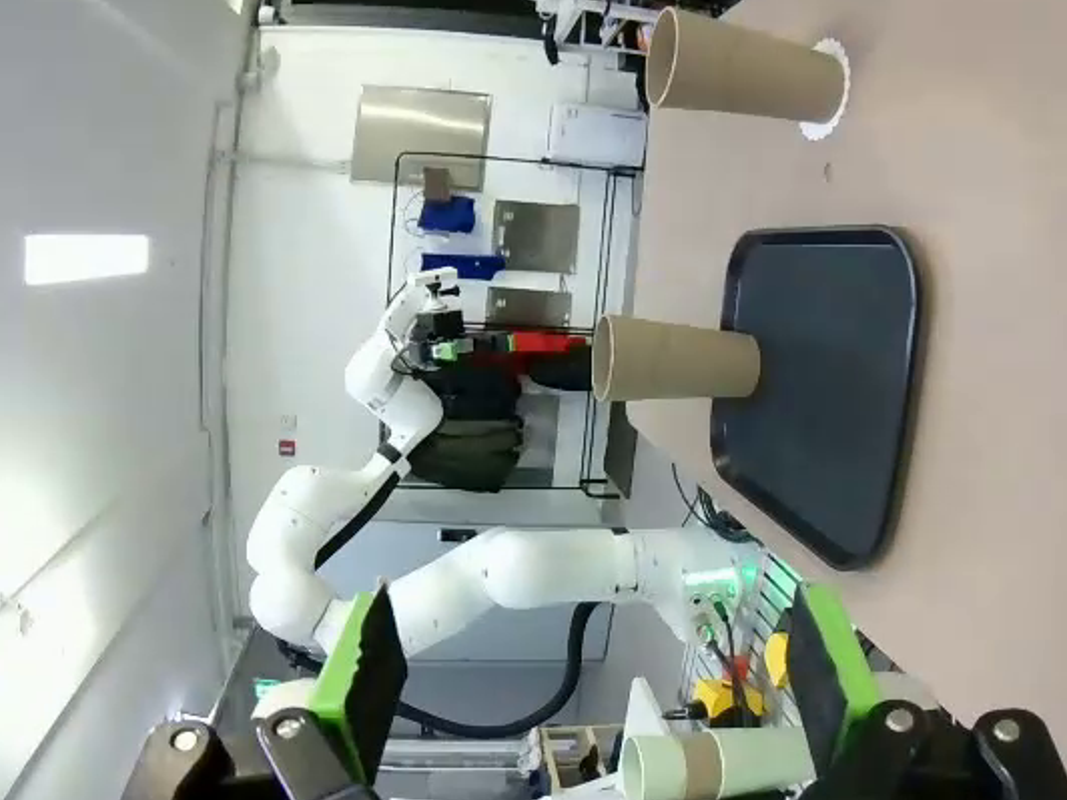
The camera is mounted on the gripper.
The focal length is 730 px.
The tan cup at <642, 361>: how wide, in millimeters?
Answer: 70 mm
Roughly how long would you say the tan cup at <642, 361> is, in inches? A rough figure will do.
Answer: 7 in
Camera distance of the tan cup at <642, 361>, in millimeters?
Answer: 674 mm
